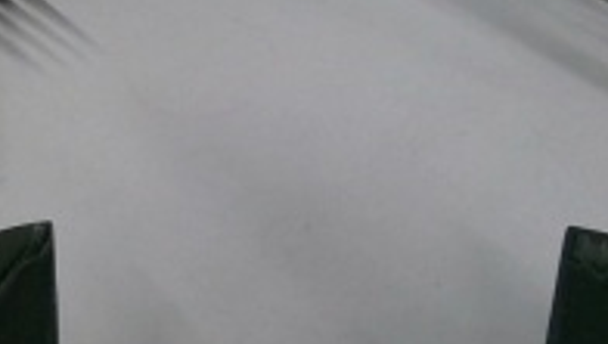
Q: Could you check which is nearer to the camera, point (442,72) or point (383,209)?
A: point (383,209)
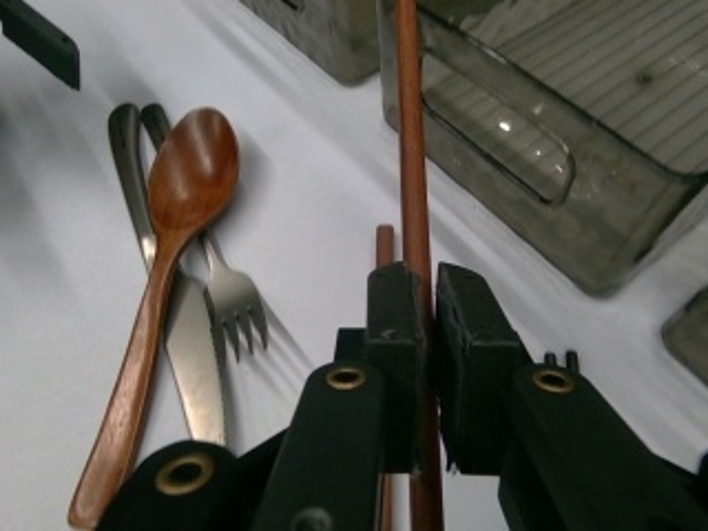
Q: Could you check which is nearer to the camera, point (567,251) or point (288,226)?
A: point (567,251)
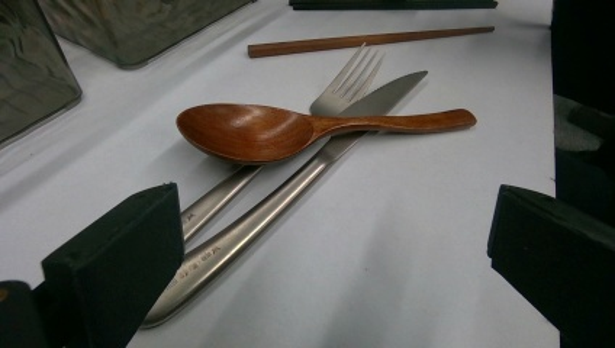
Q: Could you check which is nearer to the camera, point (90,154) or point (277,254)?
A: point (277,254)
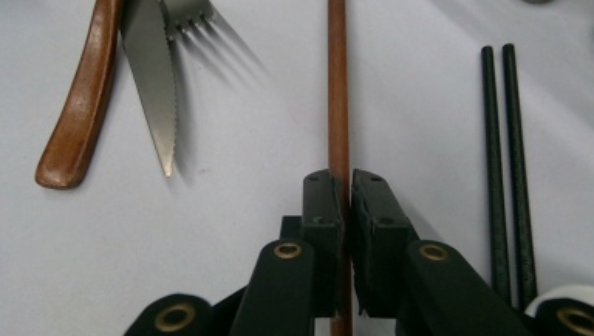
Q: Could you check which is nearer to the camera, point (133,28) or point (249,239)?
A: point (249,239)
